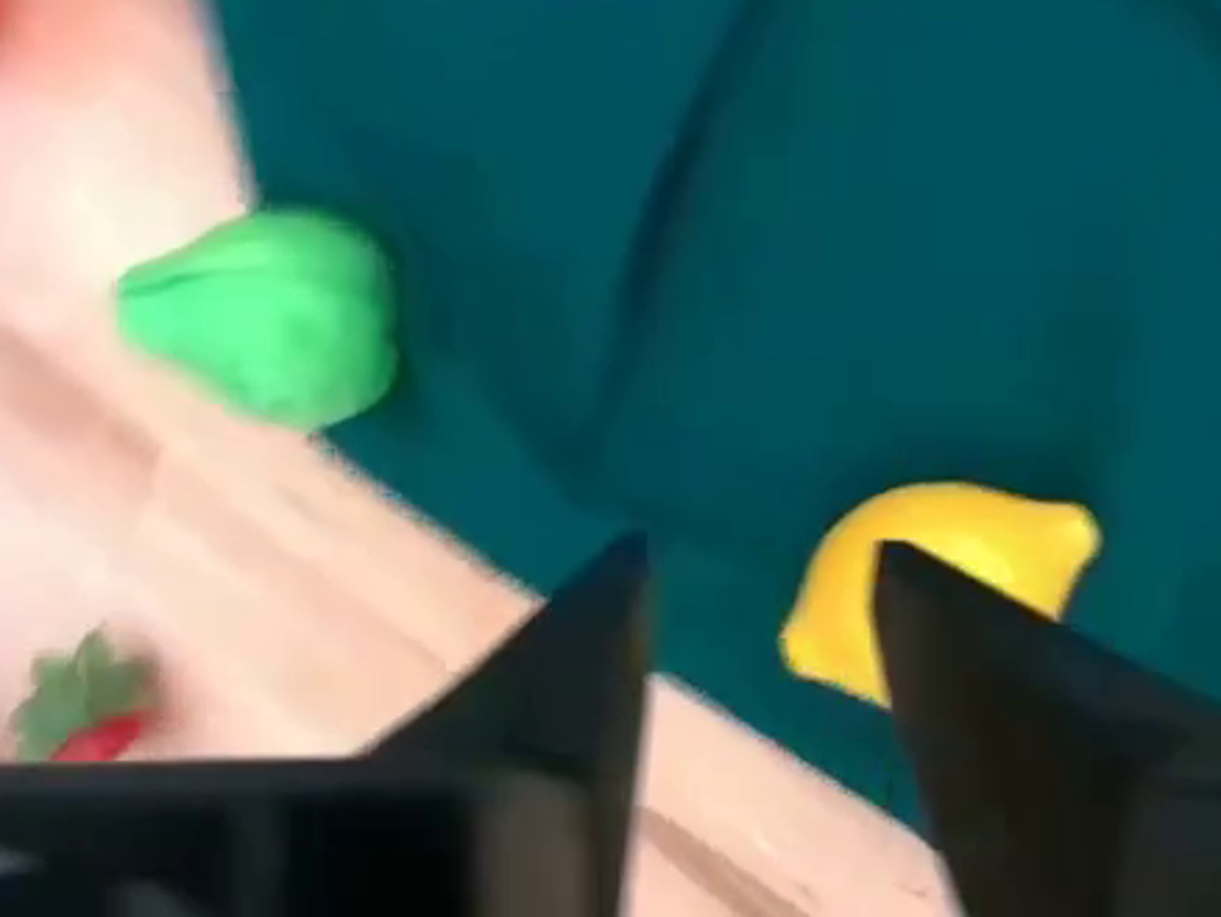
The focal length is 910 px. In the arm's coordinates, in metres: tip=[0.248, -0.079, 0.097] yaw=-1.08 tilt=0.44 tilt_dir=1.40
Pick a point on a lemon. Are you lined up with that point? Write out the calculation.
Lemon: at (960, 528)
Where the gripper would land: (865, 466)
Error right in the picture: about 0.021 m
Error up in the picture: about -0.008 m
Picture right, in the arm's axes = (cos(yaw), sin(yaw)) = (cos(-1.08), sin(-1.08)) = (0.471, -0.882)
Picture up, in the arm's axes = (-sin(yaw), cos(yaw)) = (0.882, 0.471)
Move = error right * picture right + error up * picture up = 0.021 * (0.471, -0.882) + (-0.008) * (0.882, 0.471) = (0.003, -0.022) m
New position = tip + move = (0.248, -0.079) + (0.003, -0.022) = (0.251, -0.101) m
Distance to move = sqrt(0.003^2 + (-0.022)^2) = 0.022 m
Lined up (within 0.02 m)? 0.022 >= 0.02, so no
